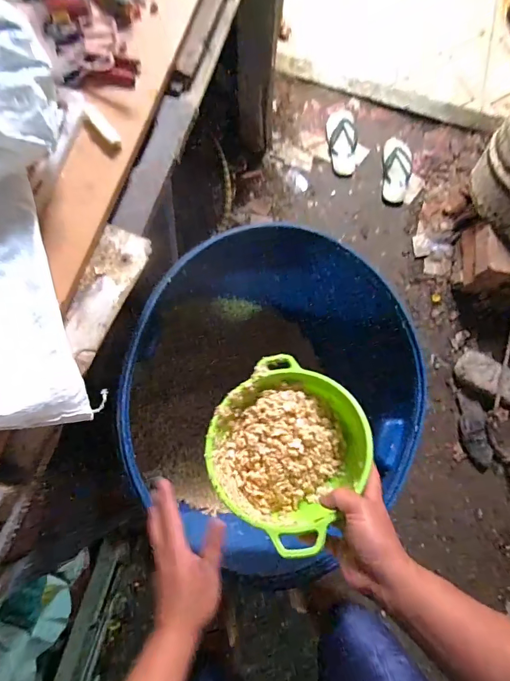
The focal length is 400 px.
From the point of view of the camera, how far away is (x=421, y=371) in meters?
0.731

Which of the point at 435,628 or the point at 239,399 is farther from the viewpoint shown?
the point at 239,399

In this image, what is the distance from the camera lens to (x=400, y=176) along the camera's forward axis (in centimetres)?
150.6

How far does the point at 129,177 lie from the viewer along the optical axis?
580mm

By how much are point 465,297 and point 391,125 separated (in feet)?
2.558

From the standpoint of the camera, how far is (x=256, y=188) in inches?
56.72

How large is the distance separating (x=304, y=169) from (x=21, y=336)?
4.336 feet

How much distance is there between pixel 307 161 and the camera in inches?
60.16

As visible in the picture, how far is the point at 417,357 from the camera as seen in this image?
73.3cm

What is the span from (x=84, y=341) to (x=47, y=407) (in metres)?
0.103

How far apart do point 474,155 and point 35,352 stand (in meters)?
1.708

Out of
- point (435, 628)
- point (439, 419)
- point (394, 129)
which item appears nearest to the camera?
point (435, 628)

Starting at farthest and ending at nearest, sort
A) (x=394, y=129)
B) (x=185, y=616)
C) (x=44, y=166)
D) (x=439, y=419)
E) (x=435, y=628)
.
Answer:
(x=394, y=129) → (x=439, y=419) → (x=44, y=166) → (x=185, y=616) → (x=435, y=628)

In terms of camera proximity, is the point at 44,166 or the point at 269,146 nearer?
the point at 44,166

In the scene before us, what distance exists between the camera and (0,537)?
0.462 m

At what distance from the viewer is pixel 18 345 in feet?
1.511

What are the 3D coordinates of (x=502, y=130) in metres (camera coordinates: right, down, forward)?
(0.741, -0.629, 1.215)

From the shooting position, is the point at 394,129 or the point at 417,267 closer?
the point at 417,267

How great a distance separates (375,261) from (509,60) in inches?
51.53

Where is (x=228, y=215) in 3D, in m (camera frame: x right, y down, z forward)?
(-0.076, -0.357, 1.151)

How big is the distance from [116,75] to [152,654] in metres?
0.723

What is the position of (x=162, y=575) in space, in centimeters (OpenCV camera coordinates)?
(-10.5, 26.7, 45.1)

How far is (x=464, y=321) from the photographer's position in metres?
1.393
